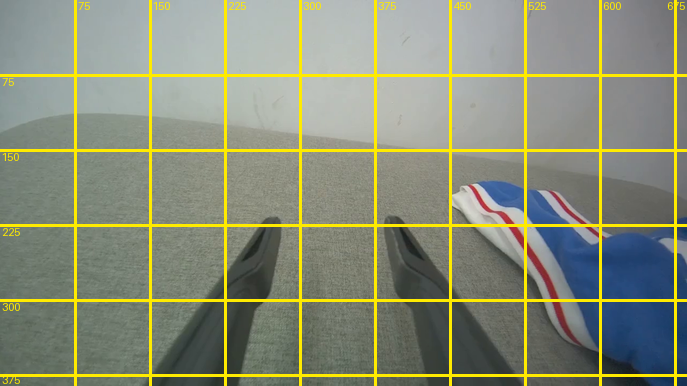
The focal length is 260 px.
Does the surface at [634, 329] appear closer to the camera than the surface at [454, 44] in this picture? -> yep
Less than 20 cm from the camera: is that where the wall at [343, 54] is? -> nope
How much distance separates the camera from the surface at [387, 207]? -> about 23.5 cm
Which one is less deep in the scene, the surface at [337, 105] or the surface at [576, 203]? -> the surface at [576, 203]
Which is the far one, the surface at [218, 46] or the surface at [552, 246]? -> the surface at [218, 46]
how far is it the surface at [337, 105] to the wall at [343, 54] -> about 8.6 cm
